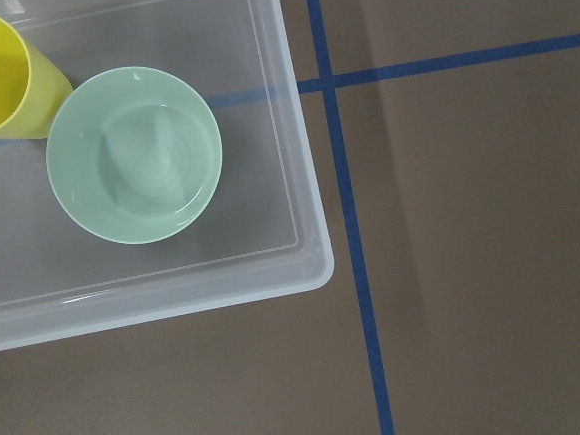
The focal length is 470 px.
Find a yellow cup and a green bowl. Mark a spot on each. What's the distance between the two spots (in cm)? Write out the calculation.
Yellow cup: pixel (13, 90), depth ≈ 34.9 cm
Green bowl: pixel (133, 155), depth ≈ 35.6 cm
Gap in the image plane ≈ 10.1 cm
Depth gap = 35.6 − 34.9 = 0.7 cm
Straight-line distance = √(gap in the image plane² + depth gap²) = √(10.1² + 0.7²) = 10.1 cm
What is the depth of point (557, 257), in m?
0.351
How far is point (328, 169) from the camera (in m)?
0.355
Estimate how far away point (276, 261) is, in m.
0.353
